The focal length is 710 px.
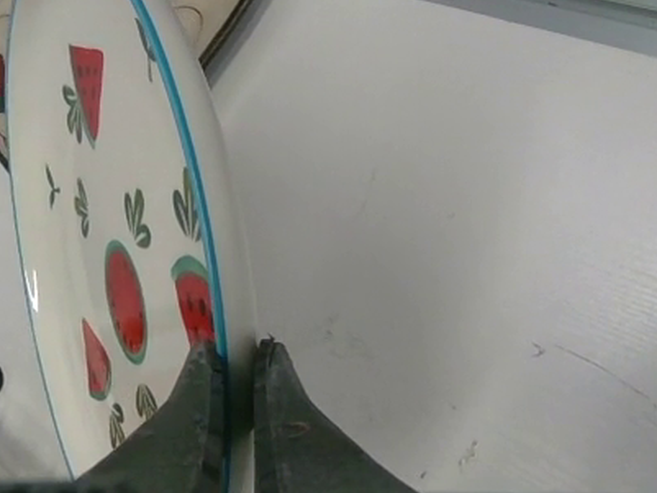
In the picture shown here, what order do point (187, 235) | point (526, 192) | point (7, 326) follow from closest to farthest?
point (187, 235) < point (526, 192) < point (7, 326)

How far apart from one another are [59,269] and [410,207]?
185 millimetres

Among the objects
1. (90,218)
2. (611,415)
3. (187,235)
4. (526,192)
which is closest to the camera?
(187,235)

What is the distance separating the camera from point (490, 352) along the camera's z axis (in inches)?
13.46

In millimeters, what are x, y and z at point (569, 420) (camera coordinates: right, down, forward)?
(106, 77, 323)

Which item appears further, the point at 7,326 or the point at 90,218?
the point at 7,326

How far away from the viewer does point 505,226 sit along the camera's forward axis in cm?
34.9

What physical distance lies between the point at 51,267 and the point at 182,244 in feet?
0.37

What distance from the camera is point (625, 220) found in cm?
32.6

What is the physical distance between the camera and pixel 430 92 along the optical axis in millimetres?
376

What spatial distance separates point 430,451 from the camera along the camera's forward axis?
34.7 centimetres

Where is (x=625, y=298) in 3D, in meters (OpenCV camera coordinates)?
(0.128, 0.023, 0.321)

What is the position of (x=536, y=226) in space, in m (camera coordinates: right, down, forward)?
(0.096, -0.010, 0.343)

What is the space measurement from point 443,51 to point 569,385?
0.586 ft

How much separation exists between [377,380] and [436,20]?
19.2 cm

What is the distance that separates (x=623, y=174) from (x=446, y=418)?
0.14m

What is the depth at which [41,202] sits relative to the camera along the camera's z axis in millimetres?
257

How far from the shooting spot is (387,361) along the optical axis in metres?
0.36

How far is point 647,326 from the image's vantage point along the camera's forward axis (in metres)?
0.32

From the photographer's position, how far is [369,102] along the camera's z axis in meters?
0.39

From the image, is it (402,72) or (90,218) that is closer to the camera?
(90,218)

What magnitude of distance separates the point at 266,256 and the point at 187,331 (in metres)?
0.22

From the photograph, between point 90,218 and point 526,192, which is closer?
point 90,218
